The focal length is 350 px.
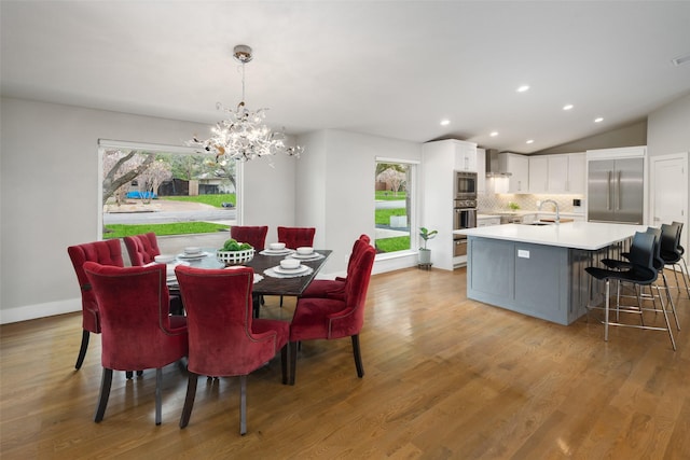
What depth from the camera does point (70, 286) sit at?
4105mm

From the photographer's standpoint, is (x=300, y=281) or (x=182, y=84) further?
(x=182, y=84)

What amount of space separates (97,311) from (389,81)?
3.57 metres

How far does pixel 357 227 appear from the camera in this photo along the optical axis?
5.91 metres

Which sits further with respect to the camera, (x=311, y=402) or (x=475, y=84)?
(x=475, y=84)

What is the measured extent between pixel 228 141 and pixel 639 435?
3510mm

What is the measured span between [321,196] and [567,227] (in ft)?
11.5

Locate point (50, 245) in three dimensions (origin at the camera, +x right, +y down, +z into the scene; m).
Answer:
(-3.35, 0.17, 3.95)

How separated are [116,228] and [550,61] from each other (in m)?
5.59

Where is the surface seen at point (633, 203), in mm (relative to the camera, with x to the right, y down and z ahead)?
(5550, -519, 6688)

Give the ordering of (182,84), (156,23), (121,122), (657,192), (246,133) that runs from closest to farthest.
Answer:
(156,23) → (246,133) → (182,84) → (121,122) → (657,192)

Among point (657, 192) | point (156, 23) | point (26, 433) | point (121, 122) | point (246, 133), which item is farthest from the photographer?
point (657, 192)

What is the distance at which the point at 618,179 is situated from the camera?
6.90 m

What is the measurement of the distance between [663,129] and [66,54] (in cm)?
870

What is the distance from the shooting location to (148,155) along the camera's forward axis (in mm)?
4633

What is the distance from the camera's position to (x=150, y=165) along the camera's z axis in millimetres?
4652

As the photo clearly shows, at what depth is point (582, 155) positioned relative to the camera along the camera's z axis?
7.76m

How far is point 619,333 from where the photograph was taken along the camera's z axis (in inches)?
136

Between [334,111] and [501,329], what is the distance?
335 cm

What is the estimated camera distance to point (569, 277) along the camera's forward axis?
3.59 m

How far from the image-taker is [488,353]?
3033 mm

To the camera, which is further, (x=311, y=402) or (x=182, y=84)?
(x=182, y=84)

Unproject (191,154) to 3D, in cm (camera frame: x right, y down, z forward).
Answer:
(-217, -107, 491)
